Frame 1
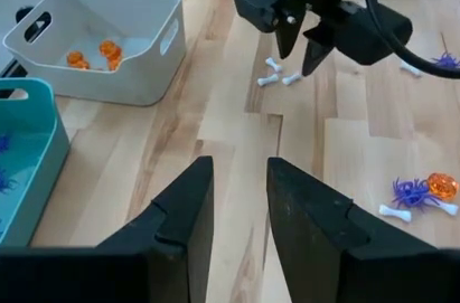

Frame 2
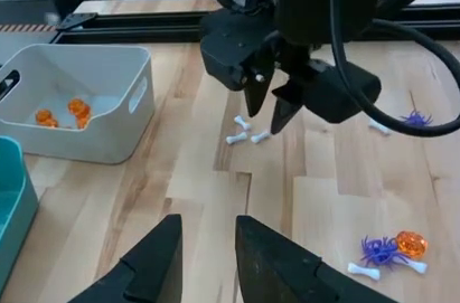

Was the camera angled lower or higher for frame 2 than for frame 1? Higher.
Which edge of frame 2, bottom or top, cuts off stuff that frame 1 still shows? Bottom.
